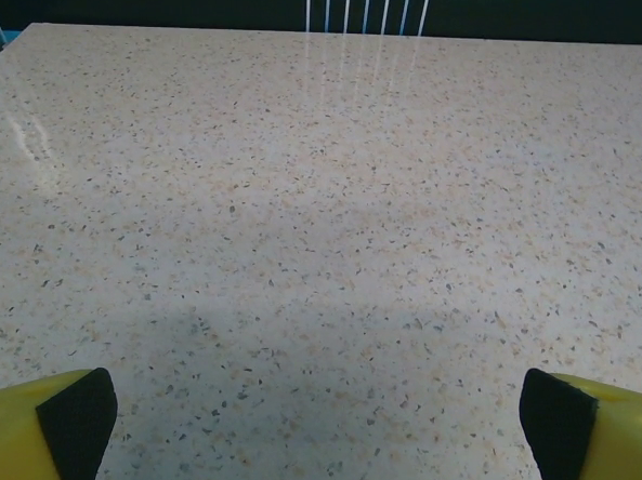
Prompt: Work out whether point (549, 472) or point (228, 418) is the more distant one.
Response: point (228, 418)

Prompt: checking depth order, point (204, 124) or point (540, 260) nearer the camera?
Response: point (540, 260)

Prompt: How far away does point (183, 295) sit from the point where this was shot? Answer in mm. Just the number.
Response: 204

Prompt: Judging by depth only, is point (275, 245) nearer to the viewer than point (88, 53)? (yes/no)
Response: yes

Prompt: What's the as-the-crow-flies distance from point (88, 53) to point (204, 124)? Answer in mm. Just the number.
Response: 158

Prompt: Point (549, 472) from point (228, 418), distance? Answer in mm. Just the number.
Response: 118

